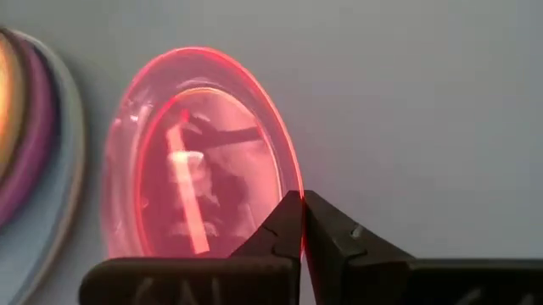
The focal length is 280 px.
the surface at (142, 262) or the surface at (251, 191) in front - The surface at (142, 262)
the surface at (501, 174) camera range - 5.1 in
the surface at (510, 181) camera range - 5.1 in
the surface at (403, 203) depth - 5.4 in
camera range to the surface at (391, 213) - 5.5 in
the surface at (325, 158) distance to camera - 6.0 in
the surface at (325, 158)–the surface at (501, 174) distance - 3.3 in
